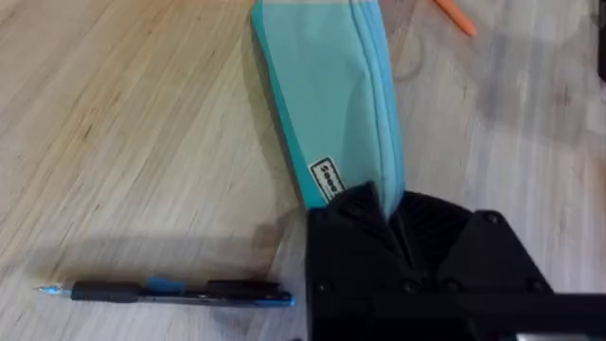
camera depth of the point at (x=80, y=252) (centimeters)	20.7
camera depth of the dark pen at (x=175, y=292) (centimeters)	20.8
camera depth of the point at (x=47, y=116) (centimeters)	22.5
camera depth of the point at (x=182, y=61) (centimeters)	26.6
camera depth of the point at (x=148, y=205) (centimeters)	22.6
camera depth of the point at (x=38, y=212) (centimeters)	20.7
